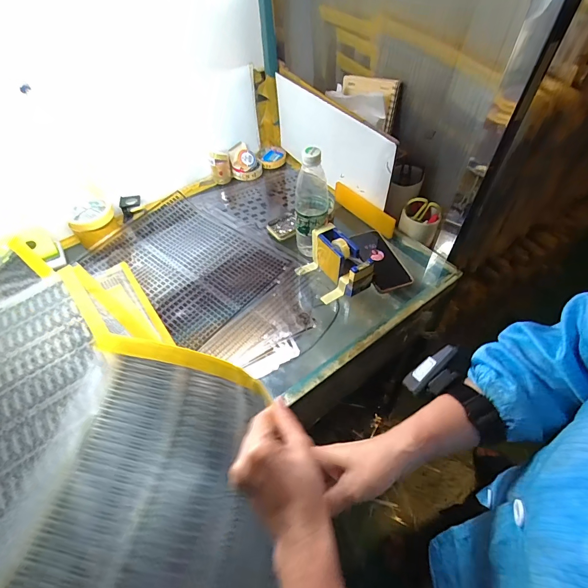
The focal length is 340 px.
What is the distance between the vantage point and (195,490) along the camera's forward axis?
1.442 feet

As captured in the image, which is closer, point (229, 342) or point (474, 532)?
point (474, 532)

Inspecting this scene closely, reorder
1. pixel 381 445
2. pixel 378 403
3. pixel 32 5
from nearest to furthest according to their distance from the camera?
pixel 381 445 < pixel 32 5 < pixel 378 403

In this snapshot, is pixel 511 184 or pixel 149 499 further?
pixel 511 184

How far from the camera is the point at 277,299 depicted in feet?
2.181

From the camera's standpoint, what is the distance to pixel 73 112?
981 millimetres

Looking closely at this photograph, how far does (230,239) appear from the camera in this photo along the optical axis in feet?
2.562

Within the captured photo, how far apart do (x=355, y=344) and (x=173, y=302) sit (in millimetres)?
360

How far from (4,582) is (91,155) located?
109.1 cm

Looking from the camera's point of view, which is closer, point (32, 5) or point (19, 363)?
point (19, 363)

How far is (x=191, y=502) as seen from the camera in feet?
1.418

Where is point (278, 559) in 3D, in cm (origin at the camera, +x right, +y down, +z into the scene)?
(-1.2, 20.9, 26.9)

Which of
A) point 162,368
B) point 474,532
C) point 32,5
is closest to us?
point 474,532

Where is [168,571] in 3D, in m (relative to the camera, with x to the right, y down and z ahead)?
(-0.145, 0.320, 0.394)

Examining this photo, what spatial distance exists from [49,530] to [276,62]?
3.285ft

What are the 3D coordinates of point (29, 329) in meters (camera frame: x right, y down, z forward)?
(-0.472, 0.064, 0.610)

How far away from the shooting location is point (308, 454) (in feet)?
1.000

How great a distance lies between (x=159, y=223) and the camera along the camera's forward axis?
82.9 cm

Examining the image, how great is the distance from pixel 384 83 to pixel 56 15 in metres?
0.764

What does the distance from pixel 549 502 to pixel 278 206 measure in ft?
2.474

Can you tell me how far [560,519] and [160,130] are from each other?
1.203 meters

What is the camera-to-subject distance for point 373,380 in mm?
1287

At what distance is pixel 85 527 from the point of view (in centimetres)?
41.4
